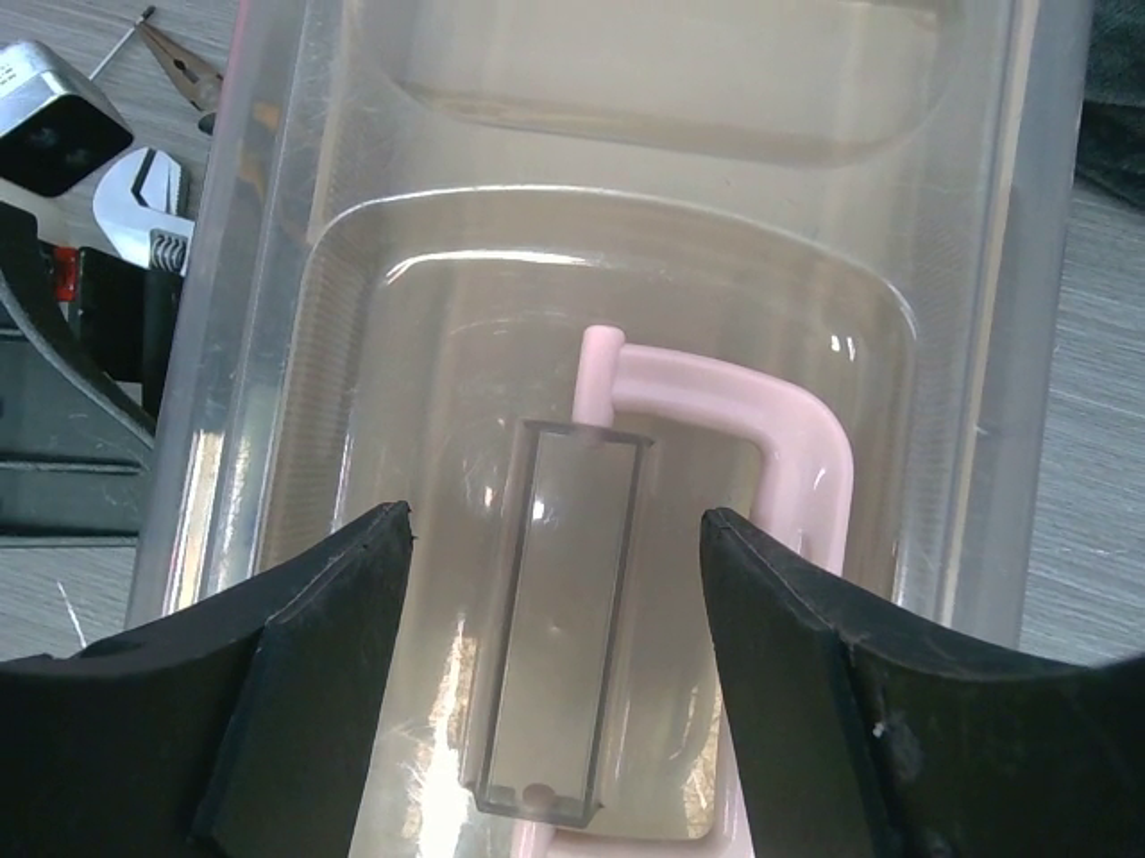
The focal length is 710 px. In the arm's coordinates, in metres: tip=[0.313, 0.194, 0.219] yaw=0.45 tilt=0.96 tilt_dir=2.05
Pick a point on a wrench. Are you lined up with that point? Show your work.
Wrench: at (133, 186)
Going straight down, the gripper lands at: (575, 509)
Gap right in the picture ≈ -0.229 m
Gap up in the picture ≈ 0.166 m
Picture right, in the arm's axes = (cos(yaw), sin(yaw)) = (cos(0.45), sin(0.45)) = (0.900, 0.435)
Picture up, in the arm's axes = (-sin(yaw), cos(yaw)) = (-0.435, 0.900)
Move = gap right × picture right + gap up × picture up = -0.229 × (0.900, 0.435) + 0.166 × (-0.435, 0.900) = (-0.278, 0.050) m
New position = tip + move = (0.313, 0.194) + (-0.278, 0.050) = (0.035, 0.244) m
Distance to move = √((-0.278)² + 0.050²) = 0.282 m
Lined up (within 0.02 m)? 0.282 ≥ 0.02, so no
